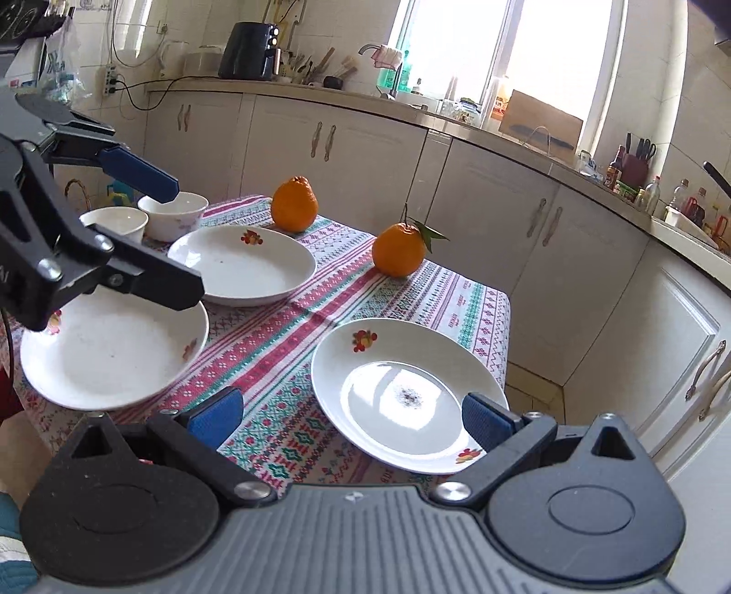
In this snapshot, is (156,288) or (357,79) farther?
(357,79)

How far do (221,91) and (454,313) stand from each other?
146.9cm

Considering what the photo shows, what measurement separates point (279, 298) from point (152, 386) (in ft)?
0.54

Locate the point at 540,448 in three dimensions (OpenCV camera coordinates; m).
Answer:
(0.048, 0.034, 0.073)

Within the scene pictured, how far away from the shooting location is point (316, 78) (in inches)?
58.27

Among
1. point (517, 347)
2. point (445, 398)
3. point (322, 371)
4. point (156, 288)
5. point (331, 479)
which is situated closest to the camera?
point (156, 288)

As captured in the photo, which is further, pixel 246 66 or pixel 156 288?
pixel 246 66

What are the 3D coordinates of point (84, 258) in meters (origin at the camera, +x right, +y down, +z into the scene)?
(-0.082, -0.017, 0.079)

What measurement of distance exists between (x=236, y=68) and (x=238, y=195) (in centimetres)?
61.5

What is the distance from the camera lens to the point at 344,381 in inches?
11.87

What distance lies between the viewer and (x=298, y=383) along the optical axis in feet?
0.97

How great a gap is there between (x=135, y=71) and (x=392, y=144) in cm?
151.0

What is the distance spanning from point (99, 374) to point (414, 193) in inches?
43.13

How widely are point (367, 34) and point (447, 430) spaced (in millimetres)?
1833

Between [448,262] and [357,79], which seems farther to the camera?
[357,79]

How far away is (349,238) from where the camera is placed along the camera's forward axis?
0.60 m

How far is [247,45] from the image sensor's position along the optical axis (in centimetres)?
110.8

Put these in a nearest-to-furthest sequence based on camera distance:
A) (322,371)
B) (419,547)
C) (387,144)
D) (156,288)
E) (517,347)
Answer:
(419,547) < (156,288) < (322,371) < (387,144) < (517,347)

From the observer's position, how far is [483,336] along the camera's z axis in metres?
0.44

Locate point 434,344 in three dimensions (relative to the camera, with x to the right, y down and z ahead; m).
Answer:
(0.085, 0.033, 0.350)

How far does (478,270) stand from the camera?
1.14m

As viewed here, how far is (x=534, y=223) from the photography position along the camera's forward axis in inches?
38.60

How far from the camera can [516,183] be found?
952 mm
